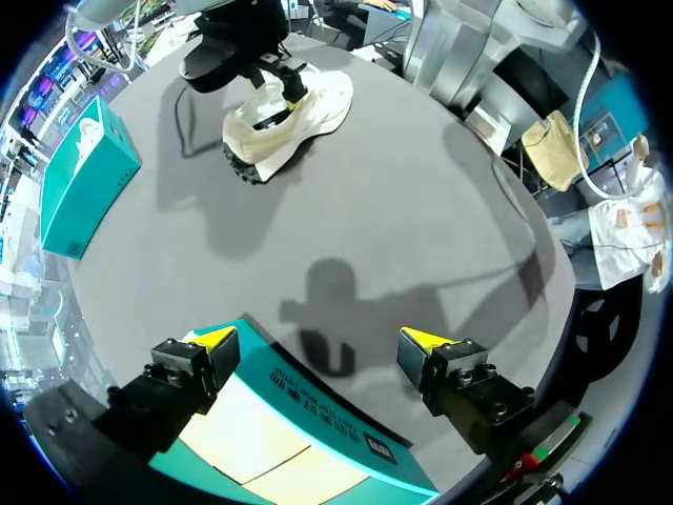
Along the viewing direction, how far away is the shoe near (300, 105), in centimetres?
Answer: About 27.2 centimetres.
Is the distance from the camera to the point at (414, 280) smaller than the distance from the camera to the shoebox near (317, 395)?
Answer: Nope.
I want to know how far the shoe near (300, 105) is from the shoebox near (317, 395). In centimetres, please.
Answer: About 40.2 centimetres.
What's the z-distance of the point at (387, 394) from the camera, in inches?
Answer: About 11.1 inches.
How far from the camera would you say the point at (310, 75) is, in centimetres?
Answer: About 27.7 centimetres.
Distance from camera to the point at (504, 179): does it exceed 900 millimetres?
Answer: Nope.
